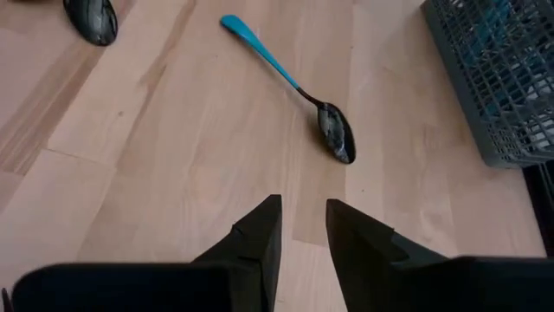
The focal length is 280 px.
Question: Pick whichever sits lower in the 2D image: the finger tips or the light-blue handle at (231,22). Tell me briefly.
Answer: In the 2D image, the finger tips appear lower than the light-blue handle at (231,22).

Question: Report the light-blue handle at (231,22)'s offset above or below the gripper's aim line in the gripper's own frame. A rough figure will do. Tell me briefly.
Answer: That's 0.08 metres up, gripper frame.

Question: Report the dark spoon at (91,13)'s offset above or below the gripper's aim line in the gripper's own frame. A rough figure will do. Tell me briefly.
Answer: That's 0.09 metres up, gripper frame.

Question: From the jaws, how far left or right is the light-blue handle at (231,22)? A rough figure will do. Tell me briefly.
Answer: Estimate: 0.06 metres left.

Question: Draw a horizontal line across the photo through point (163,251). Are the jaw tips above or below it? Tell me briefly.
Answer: In the photo, the jaw tips are above point (163,251).

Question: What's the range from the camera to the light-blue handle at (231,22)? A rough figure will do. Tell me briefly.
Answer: About 0.28 metres.

